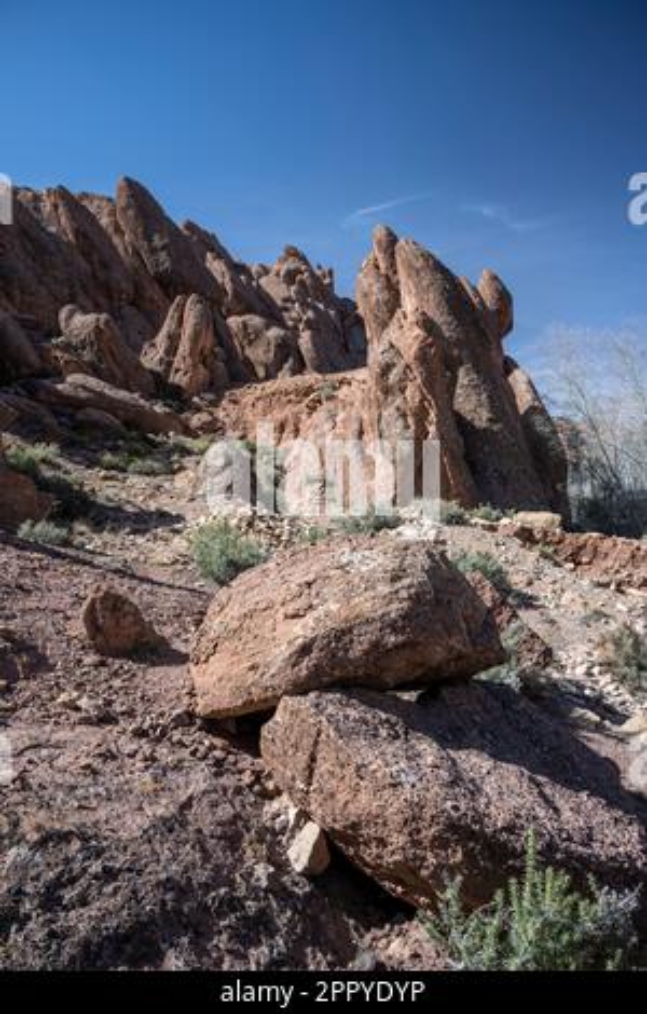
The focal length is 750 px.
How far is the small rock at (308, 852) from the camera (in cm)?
323.0
